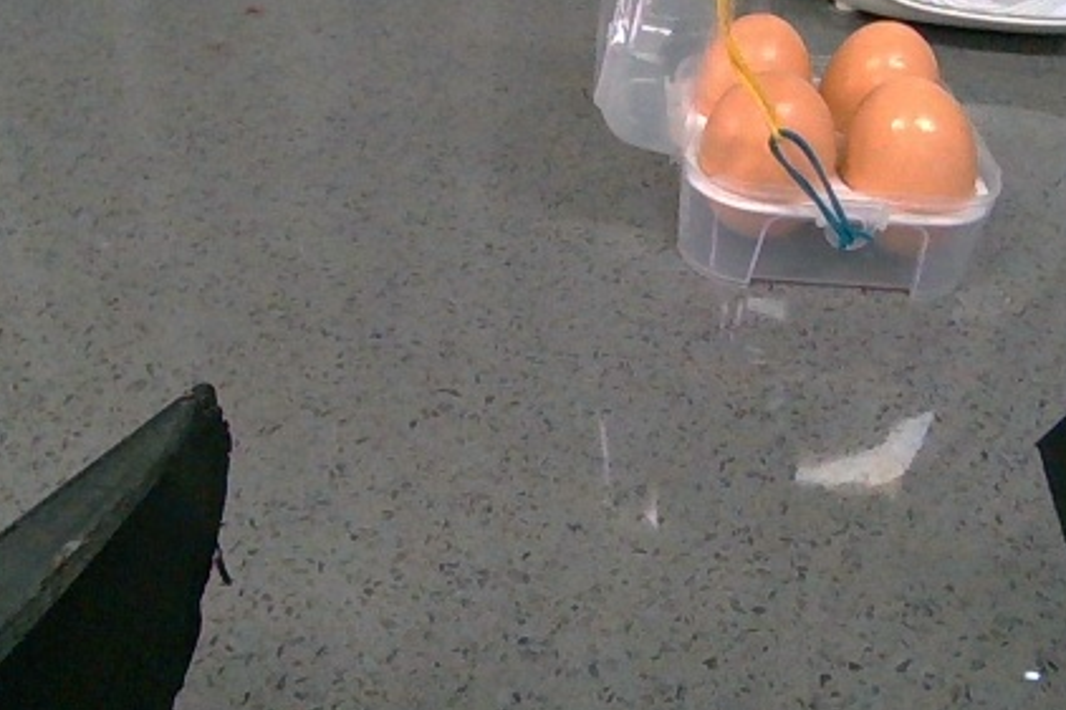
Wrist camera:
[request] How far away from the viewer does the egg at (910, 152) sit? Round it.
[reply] 31 centimeters
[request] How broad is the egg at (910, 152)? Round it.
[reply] 4 centimeters
